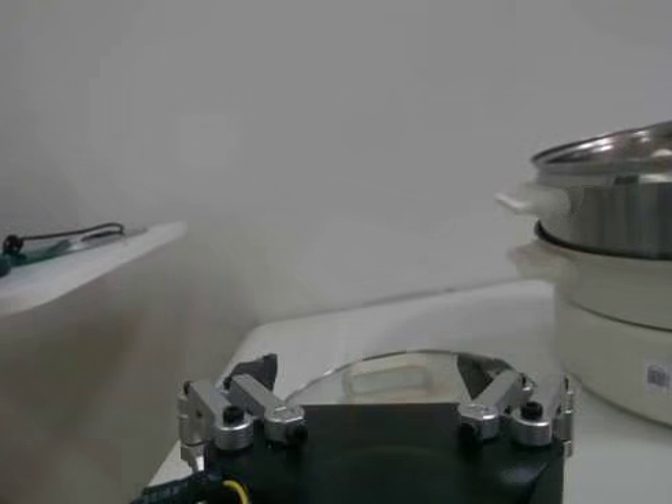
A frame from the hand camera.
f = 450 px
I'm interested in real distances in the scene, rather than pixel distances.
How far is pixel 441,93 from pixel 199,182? About 16 inches, straight-line.
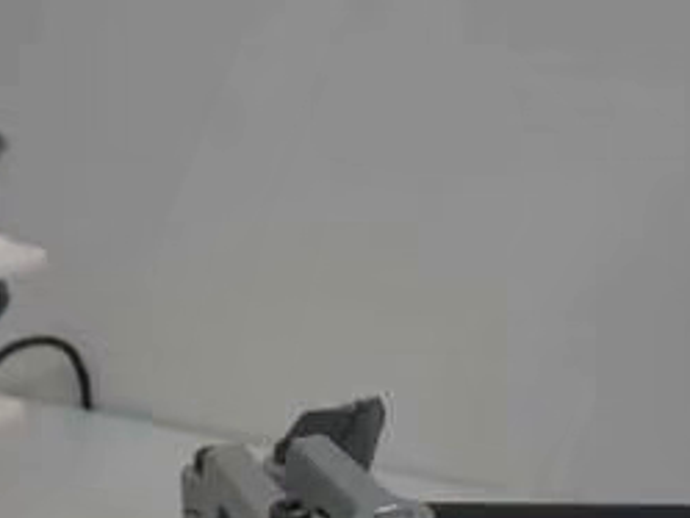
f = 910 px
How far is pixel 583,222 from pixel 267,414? About 10 inches, straight-line.
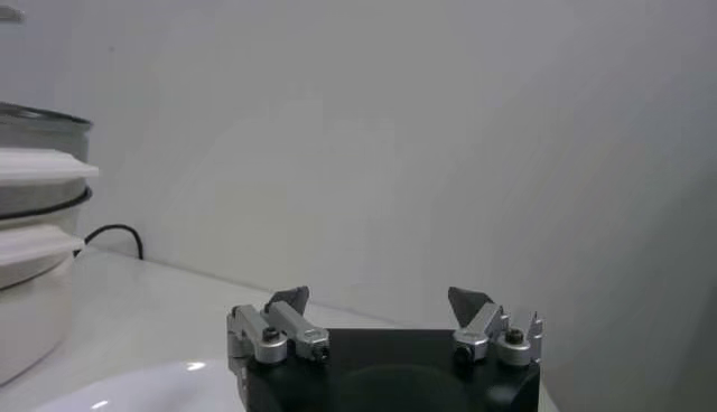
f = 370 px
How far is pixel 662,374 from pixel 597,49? About 18 inches, straight-line.
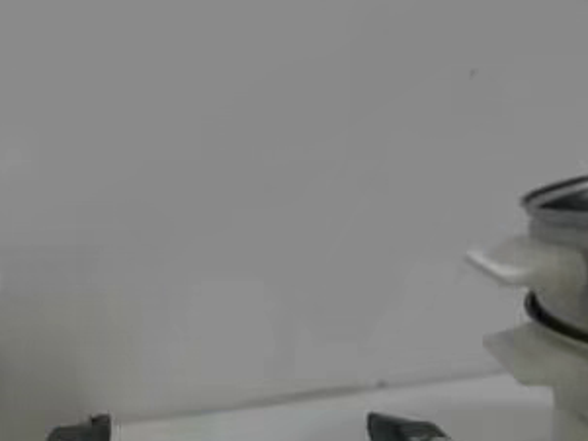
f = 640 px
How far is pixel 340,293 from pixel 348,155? About 6 inches, straight-line.
